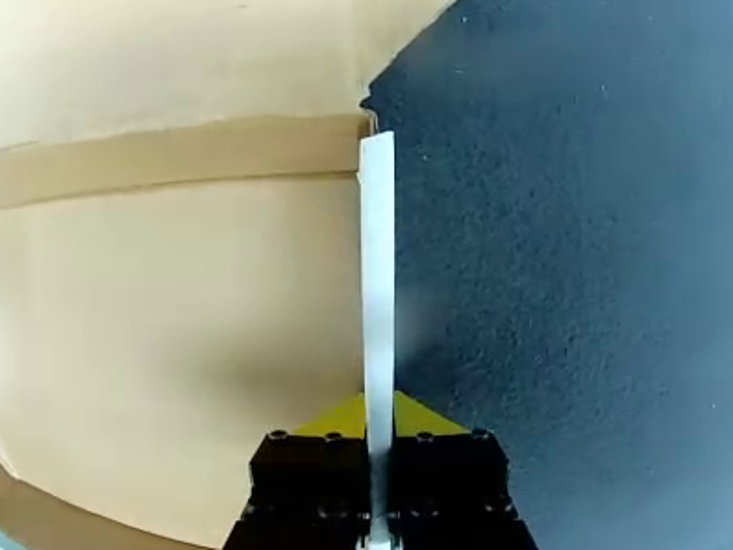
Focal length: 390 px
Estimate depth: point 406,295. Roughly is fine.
4 inches
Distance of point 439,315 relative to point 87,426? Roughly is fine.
5 inches
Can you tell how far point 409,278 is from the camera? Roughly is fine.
4 inches
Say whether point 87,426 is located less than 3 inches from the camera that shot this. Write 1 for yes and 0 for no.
0
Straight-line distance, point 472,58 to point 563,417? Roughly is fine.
5 inches
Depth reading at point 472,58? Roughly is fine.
4 inches
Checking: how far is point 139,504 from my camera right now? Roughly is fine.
4 inches
